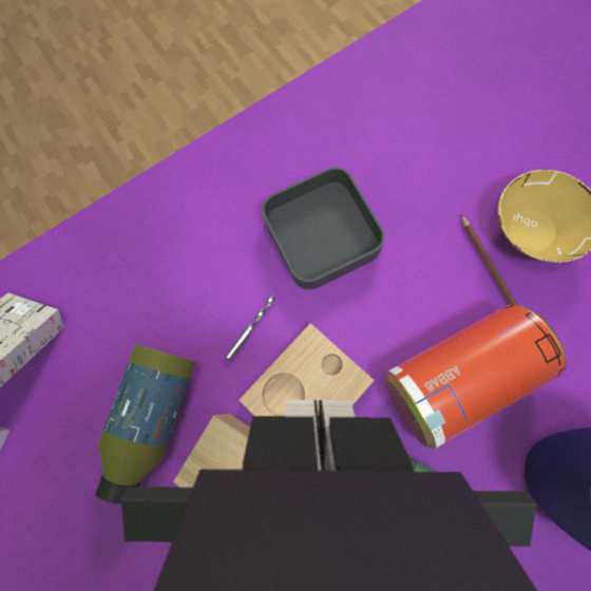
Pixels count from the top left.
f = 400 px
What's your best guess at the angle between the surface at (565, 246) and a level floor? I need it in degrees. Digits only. 52
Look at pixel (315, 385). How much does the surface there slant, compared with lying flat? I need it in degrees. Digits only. 0
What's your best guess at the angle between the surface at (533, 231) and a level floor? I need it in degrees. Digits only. 0
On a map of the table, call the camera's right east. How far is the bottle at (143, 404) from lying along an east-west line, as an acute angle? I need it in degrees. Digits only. 74
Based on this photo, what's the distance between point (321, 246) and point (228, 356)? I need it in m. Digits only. 0.135
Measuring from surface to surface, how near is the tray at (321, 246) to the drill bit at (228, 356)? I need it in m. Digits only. 0.024
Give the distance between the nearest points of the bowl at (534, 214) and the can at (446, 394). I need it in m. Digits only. 0.048
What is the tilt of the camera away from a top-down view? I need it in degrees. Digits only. 15
